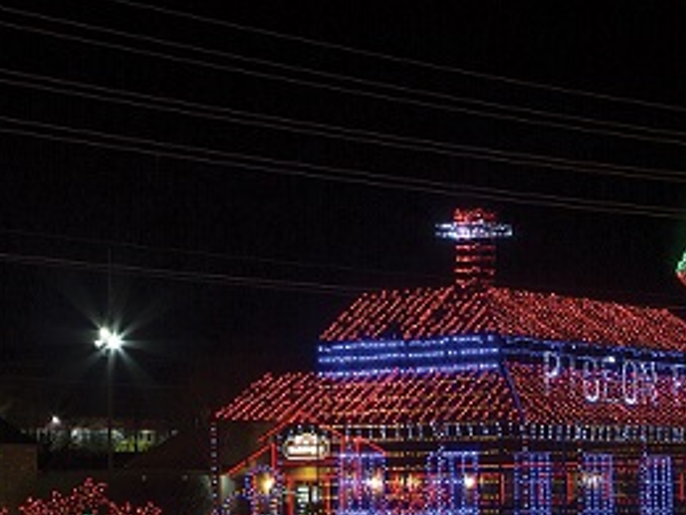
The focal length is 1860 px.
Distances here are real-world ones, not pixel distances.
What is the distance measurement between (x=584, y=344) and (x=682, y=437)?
2719 millimetres

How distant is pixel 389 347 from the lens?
33615 mm

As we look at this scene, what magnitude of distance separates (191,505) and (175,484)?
2.72m

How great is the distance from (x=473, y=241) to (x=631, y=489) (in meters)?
5.96

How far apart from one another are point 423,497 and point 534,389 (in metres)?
3.24

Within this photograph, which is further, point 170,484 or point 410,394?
point 170,484

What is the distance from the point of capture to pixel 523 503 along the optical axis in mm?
32953

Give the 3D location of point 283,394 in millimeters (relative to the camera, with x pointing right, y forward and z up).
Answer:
(-1083, 34253, -2523)

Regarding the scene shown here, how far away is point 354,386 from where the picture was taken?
33.6 meters

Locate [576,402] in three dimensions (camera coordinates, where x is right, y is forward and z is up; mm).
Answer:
(3944, 32429, -2490)

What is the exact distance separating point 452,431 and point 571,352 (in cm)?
296

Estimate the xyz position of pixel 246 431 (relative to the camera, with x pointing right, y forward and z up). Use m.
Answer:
(-4.10, 79.74, -7.48)

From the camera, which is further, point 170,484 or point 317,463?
point 170,484

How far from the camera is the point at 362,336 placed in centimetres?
3422

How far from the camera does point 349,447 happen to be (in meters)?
34.0

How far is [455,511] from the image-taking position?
1279 inches

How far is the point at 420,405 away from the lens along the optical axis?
105ft

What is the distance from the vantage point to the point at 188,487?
68.5 meters

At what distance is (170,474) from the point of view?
72749 millimetres

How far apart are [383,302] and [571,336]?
3.61 m

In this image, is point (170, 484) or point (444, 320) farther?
point (170, 484)
